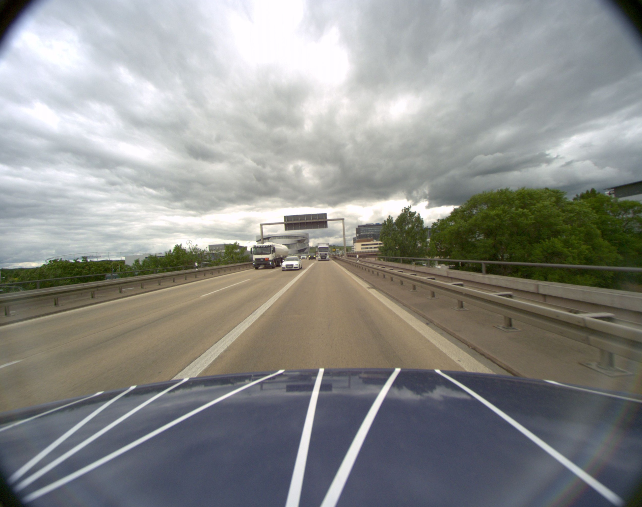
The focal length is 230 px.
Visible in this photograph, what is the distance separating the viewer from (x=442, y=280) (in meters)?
7.60

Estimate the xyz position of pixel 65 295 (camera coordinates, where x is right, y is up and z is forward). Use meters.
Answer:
(-9.77, -1.51, 8.57)

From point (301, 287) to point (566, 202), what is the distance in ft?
173

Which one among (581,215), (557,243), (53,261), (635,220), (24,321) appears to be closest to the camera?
(24,321)

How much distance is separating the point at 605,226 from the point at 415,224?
114ft

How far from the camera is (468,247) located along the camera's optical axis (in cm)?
4231

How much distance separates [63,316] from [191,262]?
2904 cm

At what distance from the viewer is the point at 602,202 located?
141 ft

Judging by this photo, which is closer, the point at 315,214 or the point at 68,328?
the point at 68,328

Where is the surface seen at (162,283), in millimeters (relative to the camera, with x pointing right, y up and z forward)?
(-10964, -1883, 15498)

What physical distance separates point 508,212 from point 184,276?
46.1 m

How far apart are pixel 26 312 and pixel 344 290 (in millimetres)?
11945

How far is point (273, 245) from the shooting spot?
90.0ft

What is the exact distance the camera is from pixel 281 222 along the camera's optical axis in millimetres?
41512

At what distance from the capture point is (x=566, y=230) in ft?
111

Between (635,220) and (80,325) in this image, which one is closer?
(80,325)

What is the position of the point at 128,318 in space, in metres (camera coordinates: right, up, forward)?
(-6.08, -1.94, 7.06)

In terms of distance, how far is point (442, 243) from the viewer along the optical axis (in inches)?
2198

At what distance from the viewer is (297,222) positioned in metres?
41.4

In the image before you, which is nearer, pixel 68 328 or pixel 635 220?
pixel 68 328

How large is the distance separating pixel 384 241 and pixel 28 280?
51.8 m

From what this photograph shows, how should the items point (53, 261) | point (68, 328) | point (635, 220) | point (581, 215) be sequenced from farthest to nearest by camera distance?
1. point (635, 220)
2. point (53, 261)
3. point (581, 215)
4. point (68, 328)

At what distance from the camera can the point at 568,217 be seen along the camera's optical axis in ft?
121
